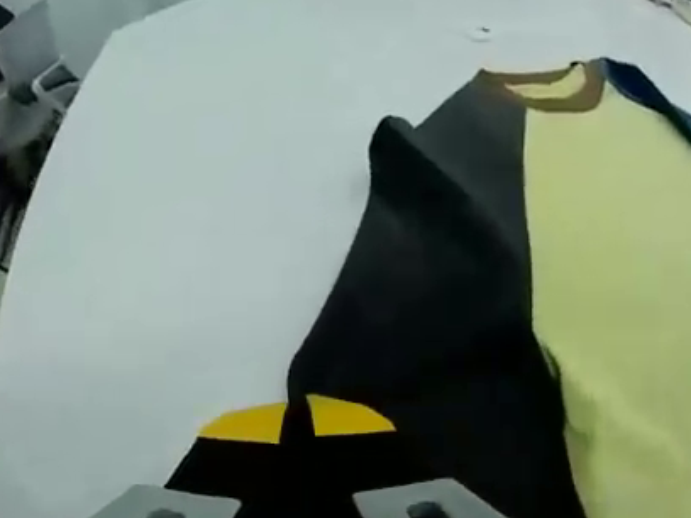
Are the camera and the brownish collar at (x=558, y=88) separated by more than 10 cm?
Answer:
Yes.
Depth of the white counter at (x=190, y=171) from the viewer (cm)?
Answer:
21.4
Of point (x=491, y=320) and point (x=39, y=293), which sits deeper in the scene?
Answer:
point (x=39, y=293)
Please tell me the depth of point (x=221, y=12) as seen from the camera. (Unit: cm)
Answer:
45.4
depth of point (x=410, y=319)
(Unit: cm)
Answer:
13.8
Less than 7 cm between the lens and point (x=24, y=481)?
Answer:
No.
